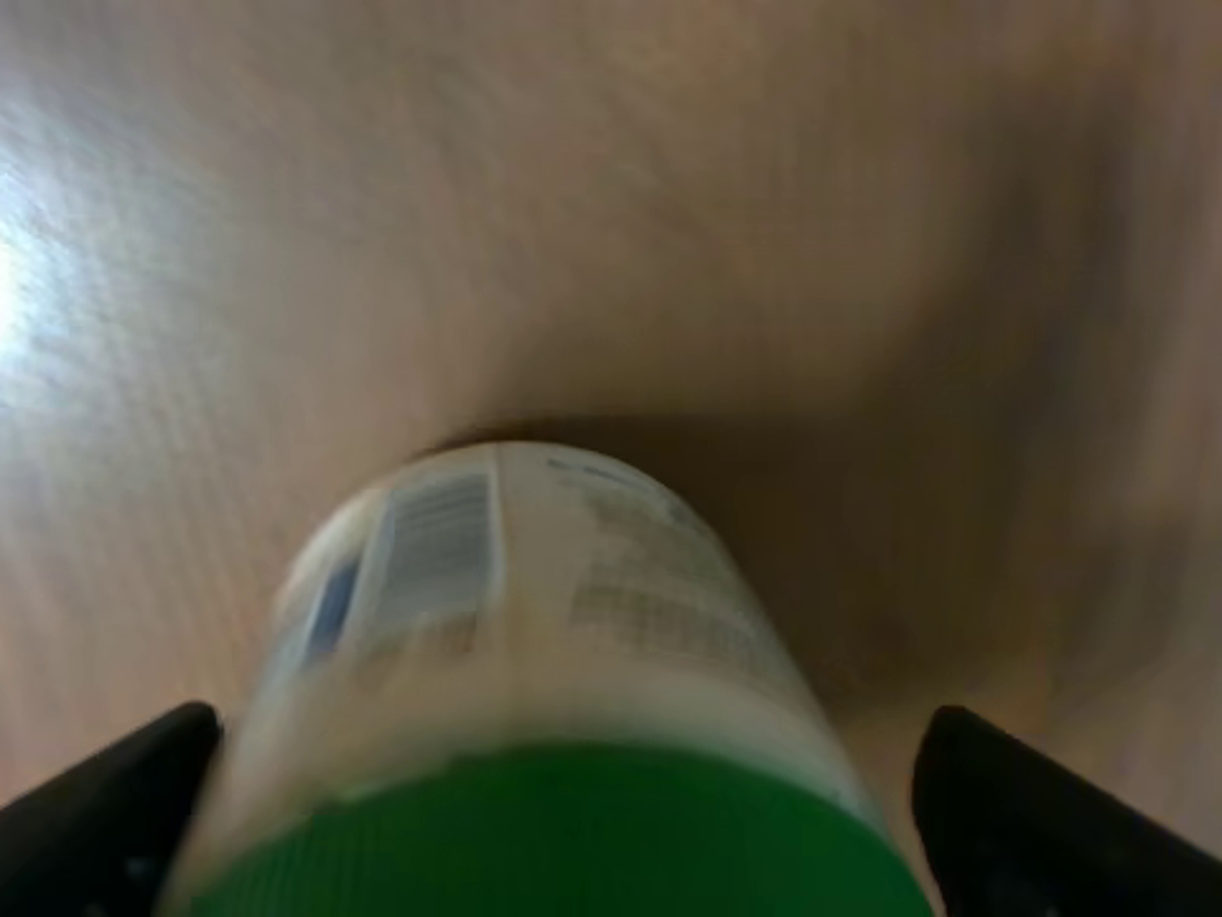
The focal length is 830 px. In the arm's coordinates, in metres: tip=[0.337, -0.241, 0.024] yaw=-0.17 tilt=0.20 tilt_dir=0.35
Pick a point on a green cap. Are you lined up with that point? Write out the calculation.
Green cap: at (558, 854)
Where the gripper would land: (520, 606)
Gap right in the picture: about -0.004 m
Gap up in the picture: about 0.020 m (as if seen from straight overhead; perspective puts the point's pixel below the landing spot)
Picture right, in the arm's axes = (cos(yaw), sin(yaw)) = (cos(-0.17), sin(-0.17)) = (0.986, -0.169)
Picture up, in the arm's axes = (-sin(yaw), cos(yaw)) = (0.169, 0.986)
Move = gap right * picture right + gap up * picture up = -0.004 * (0.986, -0.169) + 0.020 * (0.169, 0.986) = (-0.001, 0.020) m
Goal = tip + move = (0.337, -0.241) + (-0.001, 0.020) = (0.336, -0.221) m
Length of the move = sqrt((-0.001)^2 + 0.020^2) = 0.02002 m
Lined up (within 0.02 m)? 0.02002 >= 0.02, so no
